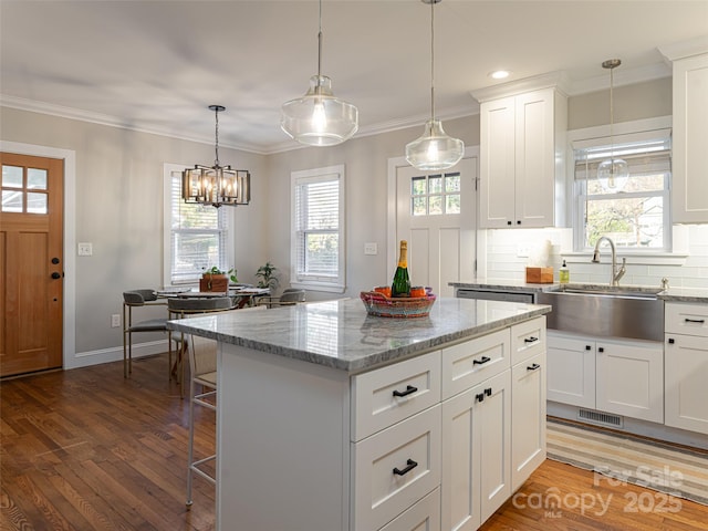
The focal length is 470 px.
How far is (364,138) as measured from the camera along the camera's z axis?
5.36m

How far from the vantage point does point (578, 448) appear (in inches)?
116

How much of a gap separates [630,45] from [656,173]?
3.34 ft

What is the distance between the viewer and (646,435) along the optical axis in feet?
10.3

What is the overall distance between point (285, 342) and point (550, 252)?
3.24 metres

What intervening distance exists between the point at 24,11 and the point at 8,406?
9.26ft

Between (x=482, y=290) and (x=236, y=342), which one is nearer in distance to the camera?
(x=236, y=342)

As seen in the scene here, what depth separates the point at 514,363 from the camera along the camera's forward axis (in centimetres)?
218

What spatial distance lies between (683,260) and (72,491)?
13.6 feet

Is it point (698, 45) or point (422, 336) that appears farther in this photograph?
point (698, 45)

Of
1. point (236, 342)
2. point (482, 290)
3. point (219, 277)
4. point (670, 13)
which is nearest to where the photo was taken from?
point (236, 342)

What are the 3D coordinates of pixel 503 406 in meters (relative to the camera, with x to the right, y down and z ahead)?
(0.67, 0.63, 2.09)

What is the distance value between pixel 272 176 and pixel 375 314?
4739 mm

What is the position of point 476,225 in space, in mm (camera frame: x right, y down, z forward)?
(1165, -385, 4492)

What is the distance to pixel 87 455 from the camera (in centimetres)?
279

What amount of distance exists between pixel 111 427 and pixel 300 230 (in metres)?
3.41

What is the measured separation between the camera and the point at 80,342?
15.8ft

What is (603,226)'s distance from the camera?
12.9 feet

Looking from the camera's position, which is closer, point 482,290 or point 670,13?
point 670,13

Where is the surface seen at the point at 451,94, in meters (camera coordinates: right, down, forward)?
(0.87, -1.52, 4.19)

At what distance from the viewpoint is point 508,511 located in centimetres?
224

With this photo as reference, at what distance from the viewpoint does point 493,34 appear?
120 inches

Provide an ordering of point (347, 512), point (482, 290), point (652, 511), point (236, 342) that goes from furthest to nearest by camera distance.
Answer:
point (482, 290) → point (652, 511) → point (236, 342) → point (347, 512)
